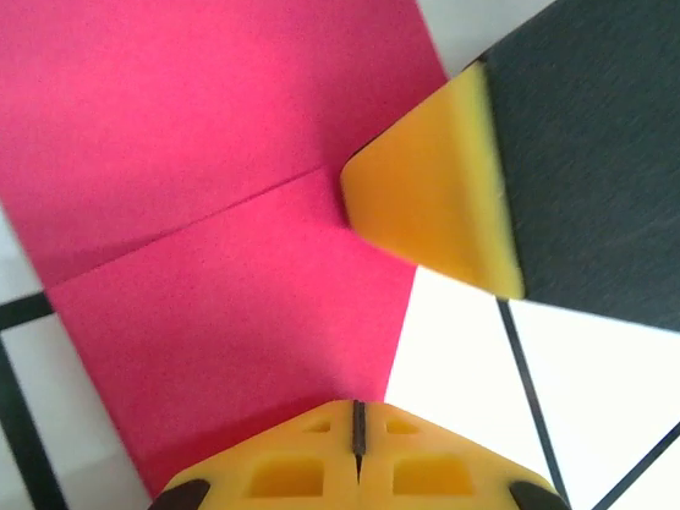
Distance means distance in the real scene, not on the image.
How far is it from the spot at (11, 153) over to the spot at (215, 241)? 1.3 in
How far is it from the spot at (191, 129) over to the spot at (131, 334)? 1.5 in
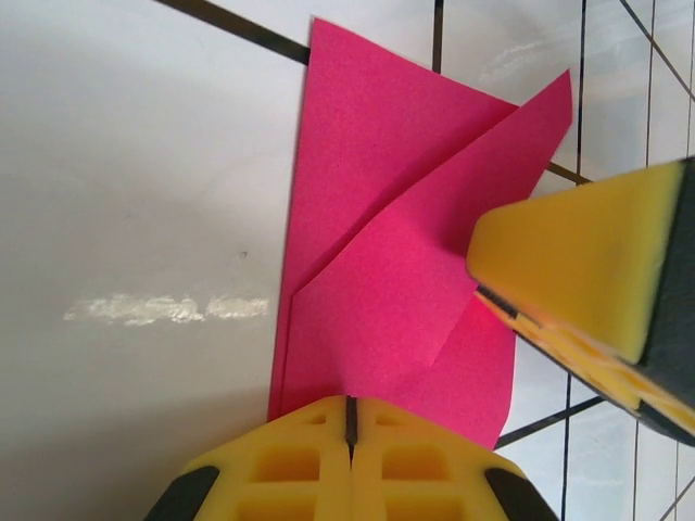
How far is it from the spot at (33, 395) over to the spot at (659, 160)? 13.0 in
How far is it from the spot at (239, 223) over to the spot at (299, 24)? 1.7 in
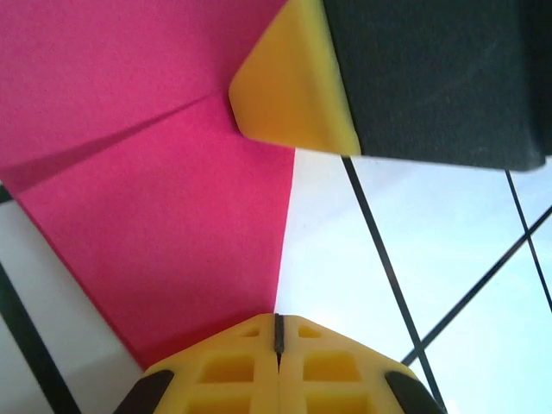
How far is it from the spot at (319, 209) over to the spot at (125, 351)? 2.6 in
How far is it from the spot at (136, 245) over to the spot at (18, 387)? 1.4 in
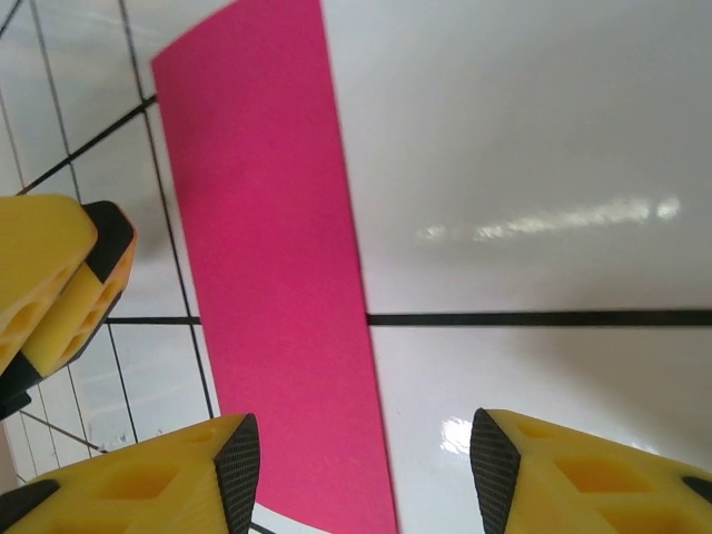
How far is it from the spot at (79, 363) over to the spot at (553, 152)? 13.6 in
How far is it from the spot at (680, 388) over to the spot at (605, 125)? 2.2 in
